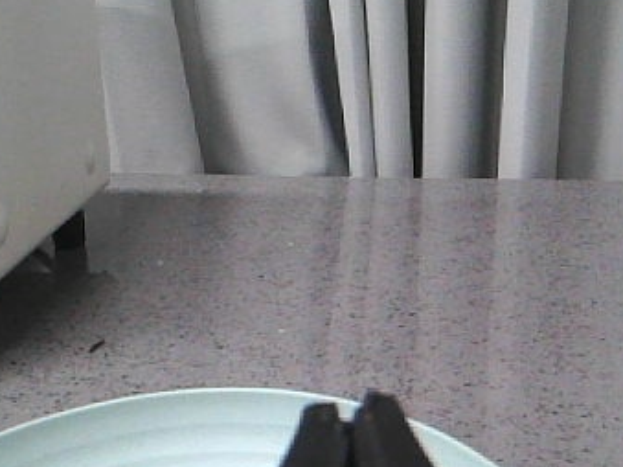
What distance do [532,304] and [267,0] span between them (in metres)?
0.340

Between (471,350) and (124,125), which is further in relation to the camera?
(124,125)

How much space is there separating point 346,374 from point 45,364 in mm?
129

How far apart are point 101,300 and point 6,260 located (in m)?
0.062

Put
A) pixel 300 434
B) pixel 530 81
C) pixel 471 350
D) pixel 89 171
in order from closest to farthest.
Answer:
1. pixel 300 434
2. pixel 471 350
3. pixel 89 171
4. pixel 530 81

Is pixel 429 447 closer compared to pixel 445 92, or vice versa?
pixel 429 447

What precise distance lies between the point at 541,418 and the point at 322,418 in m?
0.254

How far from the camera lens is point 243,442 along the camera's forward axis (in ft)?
1.003

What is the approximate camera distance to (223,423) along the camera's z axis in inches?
12.14

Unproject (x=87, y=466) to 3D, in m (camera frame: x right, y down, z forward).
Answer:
(-0.072, 0.075, 0.299)

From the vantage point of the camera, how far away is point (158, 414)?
0.309 m

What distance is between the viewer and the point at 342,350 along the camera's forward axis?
15.69 inches

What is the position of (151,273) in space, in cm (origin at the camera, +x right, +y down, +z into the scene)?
(-8.6, 2.1, 49.2)

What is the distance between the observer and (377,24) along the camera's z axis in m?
0.643

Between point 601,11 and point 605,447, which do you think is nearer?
point 605,447

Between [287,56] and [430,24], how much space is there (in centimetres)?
11.0

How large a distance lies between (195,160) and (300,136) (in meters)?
0.083

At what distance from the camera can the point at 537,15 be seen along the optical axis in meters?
0.631

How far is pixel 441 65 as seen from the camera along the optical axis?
65.7 centimetres

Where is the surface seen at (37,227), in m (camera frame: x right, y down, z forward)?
(-0.131, -0.003, 0.441)

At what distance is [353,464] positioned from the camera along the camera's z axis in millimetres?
94

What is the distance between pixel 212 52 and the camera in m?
0.692

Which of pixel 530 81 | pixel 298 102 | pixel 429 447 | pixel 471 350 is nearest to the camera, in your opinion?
pixel 429 447
